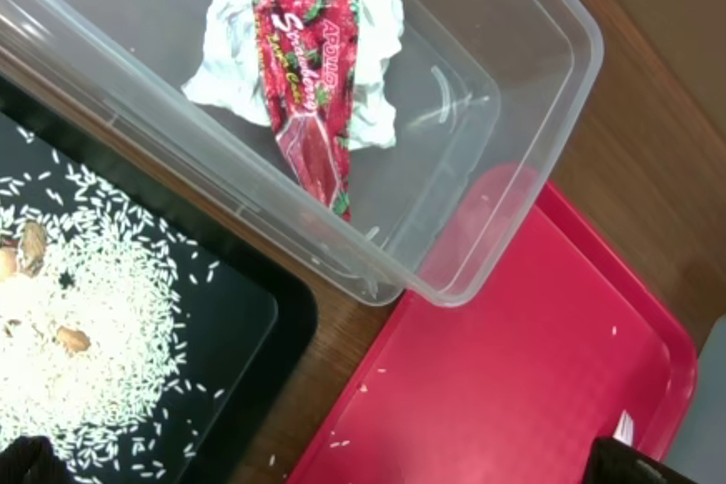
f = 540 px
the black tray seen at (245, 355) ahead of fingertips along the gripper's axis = 20.0 centimeters.
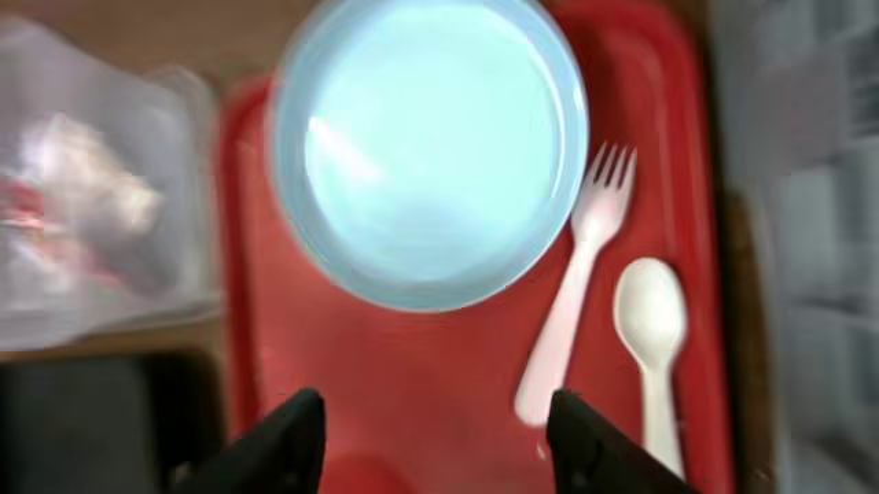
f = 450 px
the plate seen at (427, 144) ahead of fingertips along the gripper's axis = 19.3 centimeters.
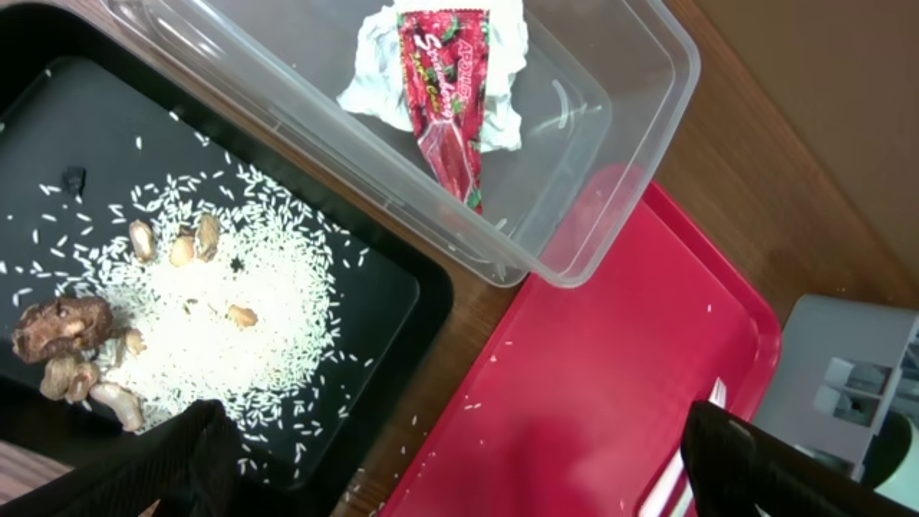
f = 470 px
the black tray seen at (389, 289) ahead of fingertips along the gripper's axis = 21.1 centimeters.
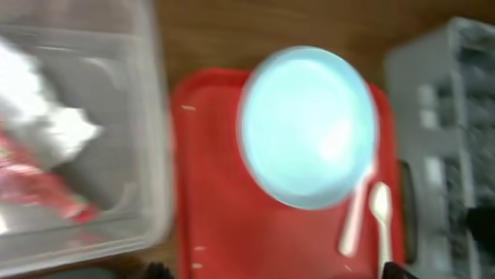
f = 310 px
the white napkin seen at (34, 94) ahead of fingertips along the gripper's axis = 17.0 centimeters.
